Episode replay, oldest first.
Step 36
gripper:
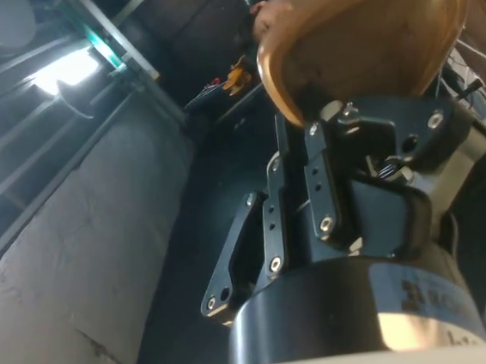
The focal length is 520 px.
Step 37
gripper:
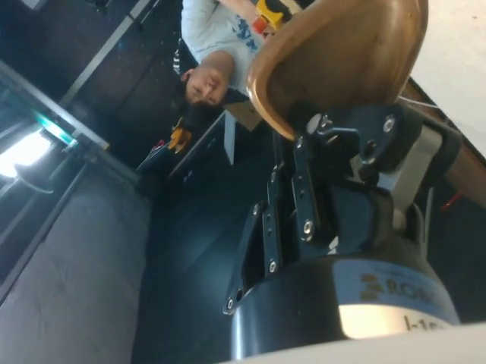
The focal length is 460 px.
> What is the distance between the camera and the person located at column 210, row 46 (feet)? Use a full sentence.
The distance between the lens and the person located at column 210, row 46 is 6.2 feet.
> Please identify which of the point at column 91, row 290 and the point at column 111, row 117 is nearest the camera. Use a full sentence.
Of the point at column 91, row 290 and the point at column 111, row 117, the camera is closer to the point at column 91, row 290.
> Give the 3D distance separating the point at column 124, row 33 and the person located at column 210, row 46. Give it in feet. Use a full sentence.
The distance from the point at column 124, row 33 to the person located at column 210, row 46 is 9.3 feet.
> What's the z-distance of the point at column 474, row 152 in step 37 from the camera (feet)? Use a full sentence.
The distance between the lens and the point at column 474, row 152 in step 37 is 3.4 feet.
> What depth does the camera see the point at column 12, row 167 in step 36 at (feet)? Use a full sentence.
Measured from the camera, the point at column 12, row 167 in step 36 is 9.3 feet away.
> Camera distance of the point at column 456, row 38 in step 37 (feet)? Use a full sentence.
By my estimate, the point at column 456, row 38 in step 37 is 1.7 feet from the camera.
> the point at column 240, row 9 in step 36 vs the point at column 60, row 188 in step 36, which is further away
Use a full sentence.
Ranking the point at column 240, row 9 in step 36 and the point at column 60, row 188 in step 36 by depth, the farther comes out as the point at column 240, row 9 in step 36.
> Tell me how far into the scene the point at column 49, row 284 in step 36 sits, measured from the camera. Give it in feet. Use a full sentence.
The estimated depth of the point at column 49, row 284 in step 36 from the camera is 8.2 feet.
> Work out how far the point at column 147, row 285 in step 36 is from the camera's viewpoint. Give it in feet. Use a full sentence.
Looking through the camera, the point at column 147, row 285 in step 36 is about 10.1 feet away.
